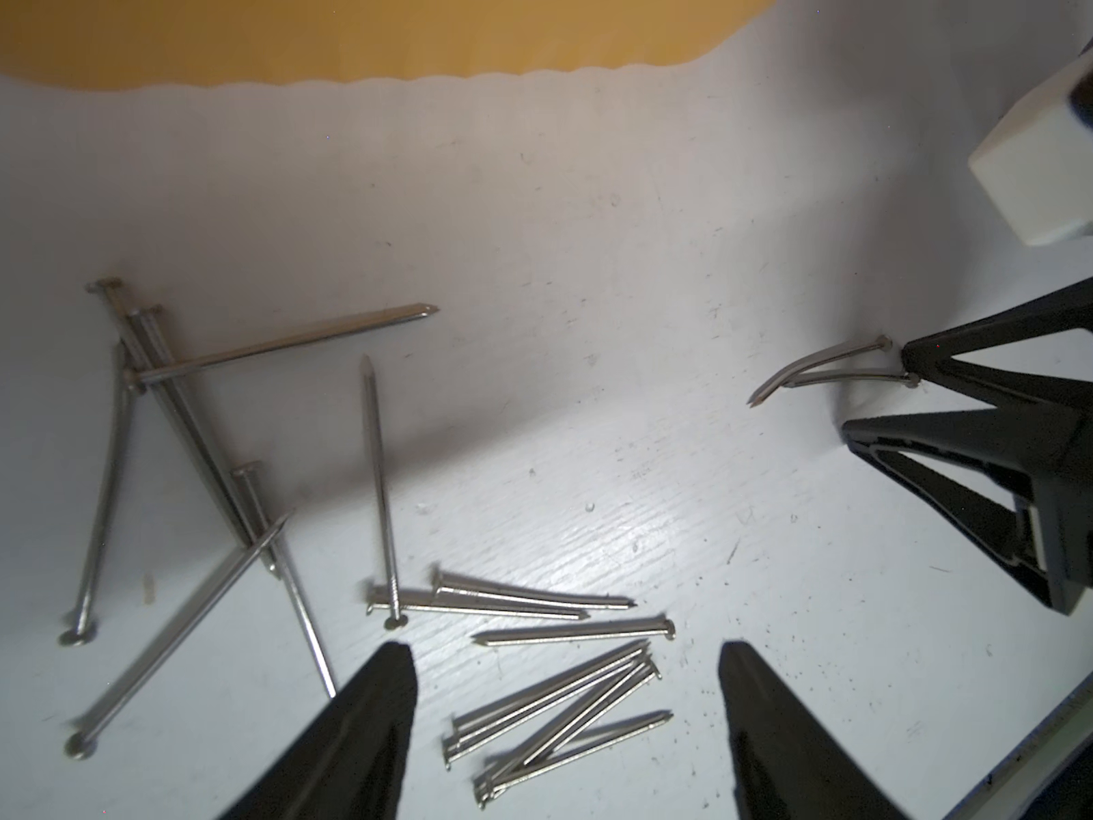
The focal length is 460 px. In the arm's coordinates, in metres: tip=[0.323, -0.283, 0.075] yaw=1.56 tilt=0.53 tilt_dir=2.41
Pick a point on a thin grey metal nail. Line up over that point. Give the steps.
Thin grey metal nail: at (80, 747)
Going straight down, the gripper lands at: (506, 550)
Error right in the image ~ -0.112 m
Error up in the image ~ -0.034 m
Image right, in the arm's axes = (cos(yaw), sin(yaw)) = (cos(1.56), sin(1.56)) = (0.011, 1.000)
Image up, in the arm's axes = (-sin(yaw), cos(yaw)) = (-1.000, 0.011)
Move = error right * image right + error up * image up = -0.112 * (0.011, 1.000) + (-0.034) * (-1.000, 0.011) = (0.033, -0.112) m
Target = tip + move = (0.323, -0.283) + (0.033, -0.112) = (0.356, -0.395) m
Length of the move = sqrt(0.033**2 + (-0.112)**2) = 0.117 m
Already lined up (within 0.02 m)? 0.117 >= 0.02, so no
